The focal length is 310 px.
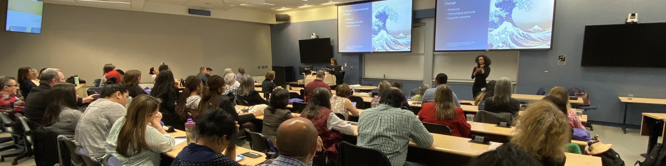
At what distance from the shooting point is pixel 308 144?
1.51 meters

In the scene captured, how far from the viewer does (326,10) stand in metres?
10.2

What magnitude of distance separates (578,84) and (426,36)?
11.2ft

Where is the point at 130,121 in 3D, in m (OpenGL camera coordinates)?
(-1.36, -0.26, -2.10)

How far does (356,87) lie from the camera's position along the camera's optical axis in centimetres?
764

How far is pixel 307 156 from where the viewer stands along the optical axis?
1536 mm

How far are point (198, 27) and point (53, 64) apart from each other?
370cm

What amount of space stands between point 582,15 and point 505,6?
54.2 inches

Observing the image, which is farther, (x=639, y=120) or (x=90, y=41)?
(x=90, y=41)

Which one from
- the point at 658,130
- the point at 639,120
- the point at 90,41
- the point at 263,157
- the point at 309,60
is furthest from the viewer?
the point at 309,60

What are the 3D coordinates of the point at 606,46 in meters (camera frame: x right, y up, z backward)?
(5.24, 0.69, -5.99)

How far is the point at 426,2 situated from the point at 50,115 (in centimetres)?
769

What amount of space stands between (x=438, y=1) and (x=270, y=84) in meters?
4.56

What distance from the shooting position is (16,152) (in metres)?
4.32

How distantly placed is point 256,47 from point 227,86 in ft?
20.1

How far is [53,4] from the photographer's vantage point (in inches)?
285

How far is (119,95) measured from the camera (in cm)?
281

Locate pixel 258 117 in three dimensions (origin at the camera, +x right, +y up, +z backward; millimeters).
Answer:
(-952, -439, -4000)

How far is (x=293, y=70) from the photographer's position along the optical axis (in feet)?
36.9

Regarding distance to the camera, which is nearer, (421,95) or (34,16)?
(421,95)

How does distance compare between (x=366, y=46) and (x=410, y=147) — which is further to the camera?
(x=366, y=46)

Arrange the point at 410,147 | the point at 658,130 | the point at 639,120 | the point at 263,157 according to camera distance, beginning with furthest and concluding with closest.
the point at 639,120, the point at 658,130, the point at 410,147, the point at 263,157

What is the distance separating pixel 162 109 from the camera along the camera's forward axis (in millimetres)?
4035
